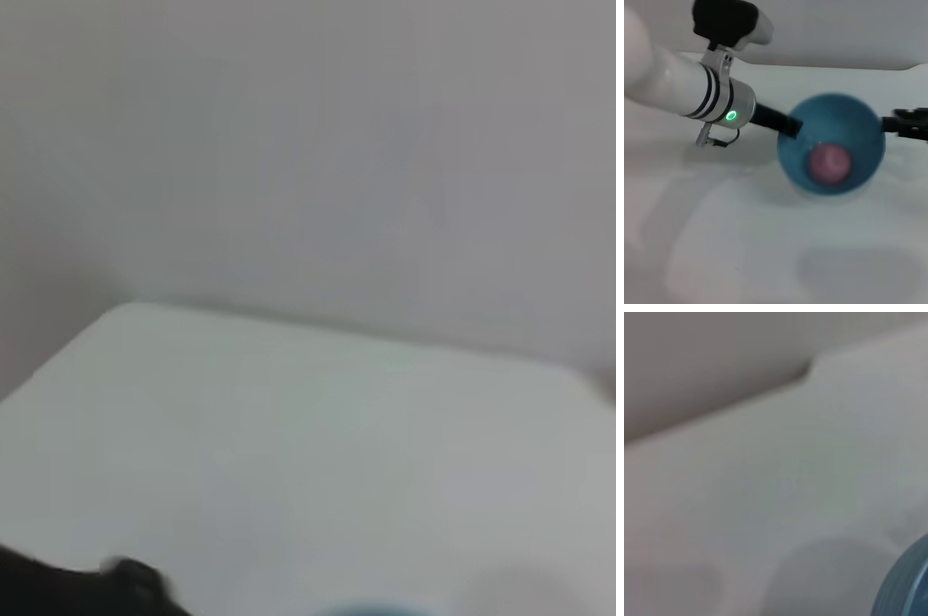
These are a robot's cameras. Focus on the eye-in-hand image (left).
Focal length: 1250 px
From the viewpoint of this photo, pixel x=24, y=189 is 85.6 cm away.
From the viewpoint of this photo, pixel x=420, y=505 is 55.8 cm away.
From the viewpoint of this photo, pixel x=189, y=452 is 67.6 cm away.
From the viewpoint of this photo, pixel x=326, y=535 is 56.7 cm away.
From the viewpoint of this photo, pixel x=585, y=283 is 55.8 cm away.
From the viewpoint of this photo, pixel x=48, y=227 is 87.2 cm away.
